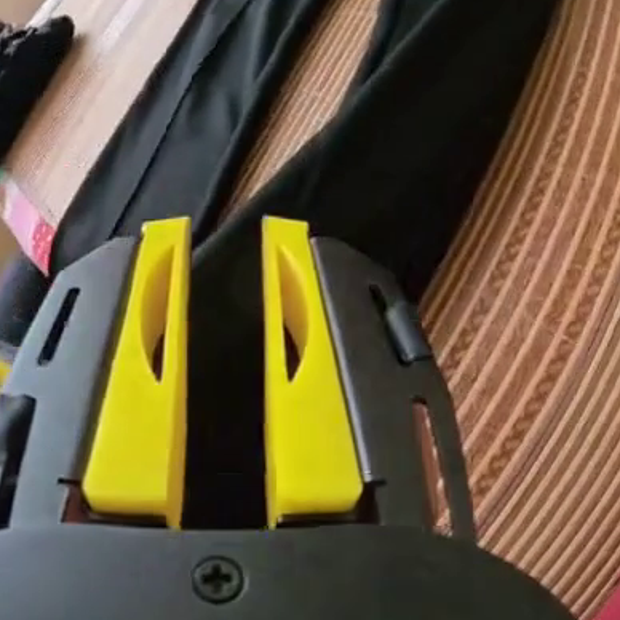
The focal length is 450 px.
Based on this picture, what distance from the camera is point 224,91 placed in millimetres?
376

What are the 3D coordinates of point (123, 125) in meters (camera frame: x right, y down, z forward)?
(-0.211, -0.211, 0.454)

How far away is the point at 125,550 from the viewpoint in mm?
50

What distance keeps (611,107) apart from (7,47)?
2.615 feet

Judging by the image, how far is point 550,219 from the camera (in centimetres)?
23.5

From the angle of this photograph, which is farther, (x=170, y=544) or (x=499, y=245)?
(x=499, y=245)

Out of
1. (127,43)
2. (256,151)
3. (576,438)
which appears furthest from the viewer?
(127,43)

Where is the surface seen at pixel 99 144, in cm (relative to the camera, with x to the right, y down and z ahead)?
(-25.3, -19.8, 47.6)

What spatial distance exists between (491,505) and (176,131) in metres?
0.393

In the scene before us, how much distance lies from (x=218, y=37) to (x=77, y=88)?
30.5cm

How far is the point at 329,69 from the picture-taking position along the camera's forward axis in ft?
1.090

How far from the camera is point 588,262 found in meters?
0.221

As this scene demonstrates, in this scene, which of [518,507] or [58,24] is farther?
[58,24]

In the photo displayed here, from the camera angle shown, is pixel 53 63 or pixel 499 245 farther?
pixel 53 63

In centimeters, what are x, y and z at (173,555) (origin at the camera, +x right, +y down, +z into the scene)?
(-1.6, 3.1, 5.1)

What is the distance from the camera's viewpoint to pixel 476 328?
0.244 meters

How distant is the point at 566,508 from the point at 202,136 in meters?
0.383

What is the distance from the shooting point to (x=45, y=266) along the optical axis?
1.572ft

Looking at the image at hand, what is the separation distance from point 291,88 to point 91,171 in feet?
0.884

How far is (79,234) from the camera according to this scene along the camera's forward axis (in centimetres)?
44.4

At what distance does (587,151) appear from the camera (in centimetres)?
23.0

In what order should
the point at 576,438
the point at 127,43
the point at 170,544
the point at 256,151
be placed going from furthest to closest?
1. the point at 127,43
2. the point at 256,151
3. the point at 576,438
4. the point at 170,544

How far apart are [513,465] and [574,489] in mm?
34
